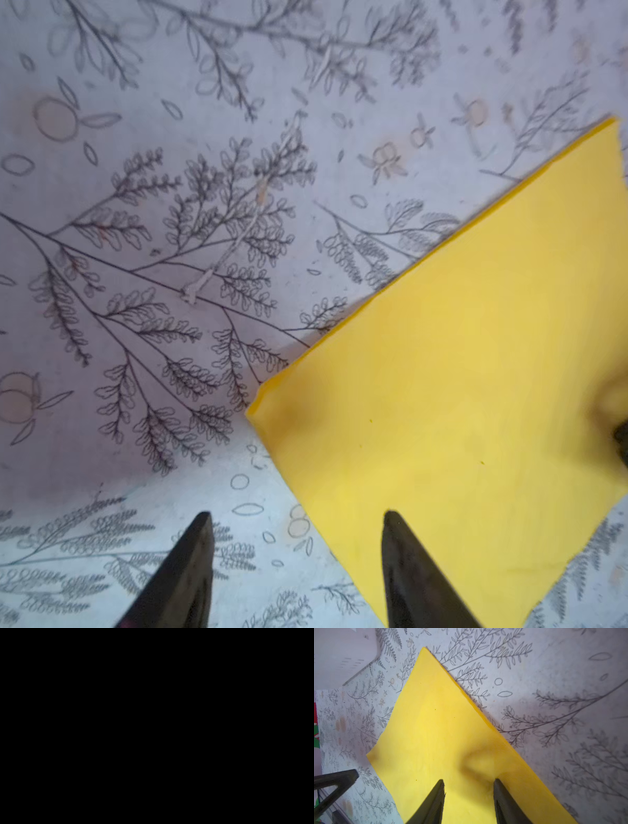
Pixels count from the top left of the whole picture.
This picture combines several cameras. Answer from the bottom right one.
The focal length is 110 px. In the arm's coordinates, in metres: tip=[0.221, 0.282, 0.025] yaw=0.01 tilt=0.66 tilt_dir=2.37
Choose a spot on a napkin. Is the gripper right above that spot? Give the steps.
Napkin: at (443, 733)
Spot straight below the gripper: (473, 780)
Gap right in the image ≈ -0.034 m
Gap up in the image ≈ 0.041 m
Image right, in the arm's axes = (cos(yaw), sin(yaw)) = (cos(0.01), sin(0.01)) = (1.000, 0.010)
Image up, in the arm's axes = (-sin(yaw), cos(yaw)) = (-0.010, 1.000)
Move = gap right × image right + gap up × image up = -0.034 × (1.000, 0.010) + 0.041 × (-0.010, 1.000) = (-0.034, 0.041) m
Goal = tip + move = (0.221, 0.282) + (-0.034, 0.041) = (0.187, 0.323) m
Distance to move = √((-0.034)² + 0.041²) = 0.053 m
Lined up (within 0.02 m)? 0.053 ≥ 0.02, so no
